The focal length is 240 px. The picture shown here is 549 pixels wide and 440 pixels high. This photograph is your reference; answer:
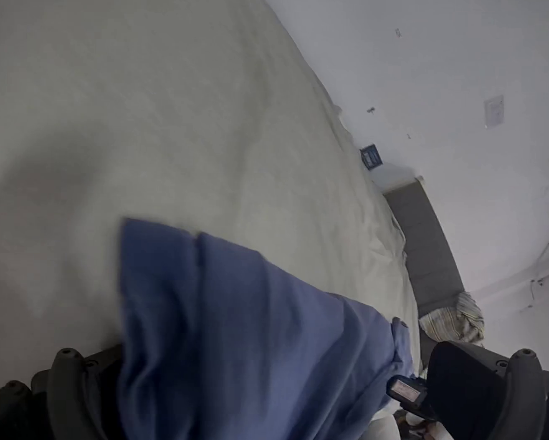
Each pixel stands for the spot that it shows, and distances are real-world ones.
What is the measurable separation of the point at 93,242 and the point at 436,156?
1.70 meters

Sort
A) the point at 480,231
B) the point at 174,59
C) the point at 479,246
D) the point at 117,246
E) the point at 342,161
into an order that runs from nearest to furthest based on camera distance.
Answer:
the point at 117,246 < the point at 174,59 < the point at 342,161 < the point at 480,231 < the point at 479,246

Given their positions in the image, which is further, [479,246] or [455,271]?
[479,246]

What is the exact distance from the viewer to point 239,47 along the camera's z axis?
0.24 metres

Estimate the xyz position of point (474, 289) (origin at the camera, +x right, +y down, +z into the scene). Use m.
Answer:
(3.809, 1.323, 3.331)

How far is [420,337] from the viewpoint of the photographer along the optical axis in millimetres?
850

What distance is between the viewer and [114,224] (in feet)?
0.28

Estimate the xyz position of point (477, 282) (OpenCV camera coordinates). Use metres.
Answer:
(3.525, 1.082, 3.041)

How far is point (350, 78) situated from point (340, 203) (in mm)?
901

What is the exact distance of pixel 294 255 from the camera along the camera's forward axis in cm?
20.5

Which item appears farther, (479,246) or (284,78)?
(479,246)

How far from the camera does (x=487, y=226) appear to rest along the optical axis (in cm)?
181.9

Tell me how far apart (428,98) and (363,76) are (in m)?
0.40

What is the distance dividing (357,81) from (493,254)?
3.06m

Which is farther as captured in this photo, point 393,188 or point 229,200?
point 393,188

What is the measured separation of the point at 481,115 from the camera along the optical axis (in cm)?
97.3

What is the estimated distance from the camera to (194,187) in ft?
0.43

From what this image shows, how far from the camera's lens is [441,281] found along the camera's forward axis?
941 millimetres

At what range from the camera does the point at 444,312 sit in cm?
84.2

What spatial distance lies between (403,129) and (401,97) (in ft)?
0.70

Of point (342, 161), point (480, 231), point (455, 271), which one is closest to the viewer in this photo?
point (342, 161)

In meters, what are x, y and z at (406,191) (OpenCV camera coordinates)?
(0.835, -0.186, 1.359)

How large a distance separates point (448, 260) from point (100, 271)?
1.32 metres
